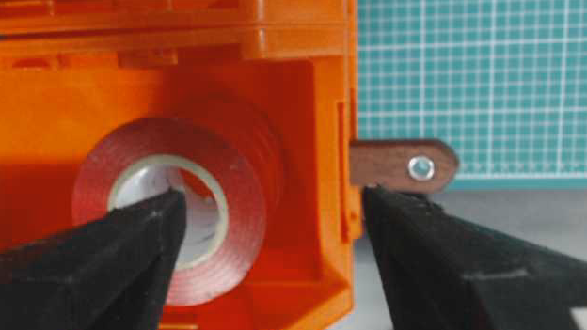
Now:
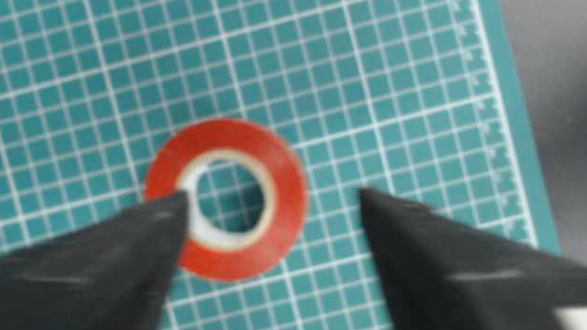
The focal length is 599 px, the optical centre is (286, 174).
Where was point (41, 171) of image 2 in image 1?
out of view
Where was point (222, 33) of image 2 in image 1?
out of view
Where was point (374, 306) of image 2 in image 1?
out of view
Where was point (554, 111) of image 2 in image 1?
out of view
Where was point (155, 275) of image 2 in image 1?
on the gripper
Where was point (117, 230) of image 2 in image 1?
on the gripper
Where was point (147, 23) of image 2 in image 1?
out of view
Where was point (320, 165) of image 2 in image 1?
out of view
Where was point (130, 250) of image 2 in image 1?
on the gripper
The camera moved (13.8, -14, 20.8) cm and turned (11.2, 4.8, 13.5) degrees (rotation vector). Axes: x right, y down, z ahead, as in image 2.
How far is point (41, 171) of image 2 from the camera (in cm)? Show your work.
Match in image 1: out of view, so can't triangulate
Estimated depth ~ 24.2 cm
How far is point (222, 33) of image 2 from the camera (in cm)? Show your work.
Match in image 1: out of view, so can't triangulate
Estimated depth ~ 23.6 cm
